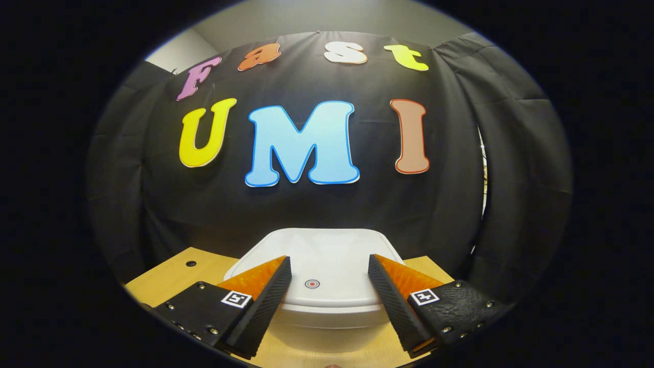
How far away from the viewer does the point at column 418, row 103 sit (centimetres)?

45.5 centimetres

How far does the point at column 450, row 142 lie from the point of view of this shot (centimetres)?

47.1 centimetres

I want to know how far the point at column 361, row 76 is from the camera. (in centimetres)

45.0 centimetres

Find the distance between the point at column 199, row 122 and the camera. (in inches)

17.9 inches

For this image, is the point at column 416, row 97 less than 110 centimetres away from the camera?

yes

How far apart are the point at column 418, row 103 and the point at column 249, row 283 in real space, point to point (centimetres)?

69.2 centimetres

